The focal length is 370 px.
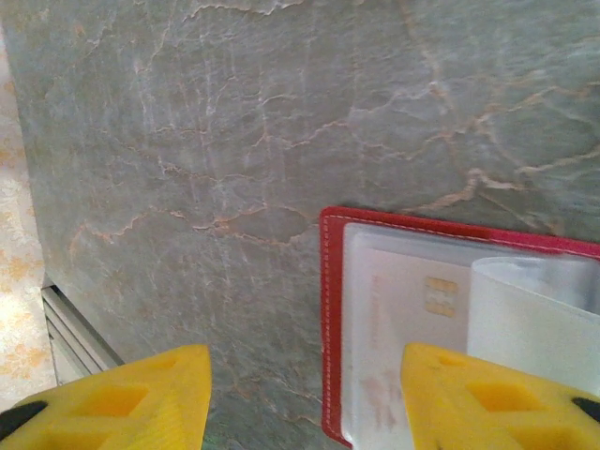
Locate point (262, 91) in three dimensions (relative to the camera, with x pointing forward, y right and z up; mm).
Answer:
(150, -17, 54)

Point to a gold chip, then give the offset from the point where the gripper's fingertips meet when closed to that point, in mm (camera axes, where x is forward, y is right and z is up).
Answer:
(436,295), offset (26, 43, 11)

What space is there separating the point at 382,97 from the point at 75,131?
0.269 m

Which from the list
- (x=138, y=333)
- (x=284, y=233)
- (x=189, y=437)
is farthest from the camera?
(x=138, y=333)

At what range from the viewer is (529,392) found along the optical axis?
0.066 m

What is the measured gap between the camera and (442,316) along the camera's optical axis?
0.390 feet

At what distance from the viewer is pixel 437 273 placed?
11.8 cm

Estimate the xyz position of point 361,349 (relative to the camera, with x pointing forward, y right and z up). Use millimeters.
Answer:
(146, 23, -51)

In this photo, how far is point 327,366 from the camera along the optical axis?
160 mm

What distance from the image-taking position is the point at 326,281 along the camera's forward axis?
0.493 ft

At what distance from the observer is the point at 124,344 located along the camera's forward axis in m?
0.324

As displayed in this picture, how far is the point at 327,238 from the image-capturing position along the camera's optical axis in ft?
0.476

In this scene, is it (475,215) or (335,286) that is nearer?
(475,215)

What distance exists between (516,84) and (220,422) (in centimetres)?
24.7

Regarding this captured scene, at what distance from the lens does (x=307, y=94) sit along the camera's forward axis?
136 mm

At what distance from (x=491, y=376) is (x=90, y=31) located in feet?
0.934

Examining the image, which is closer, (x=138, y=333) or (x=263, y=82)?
(x=263, y=82)

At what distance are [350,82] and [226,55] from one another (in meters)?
0.066
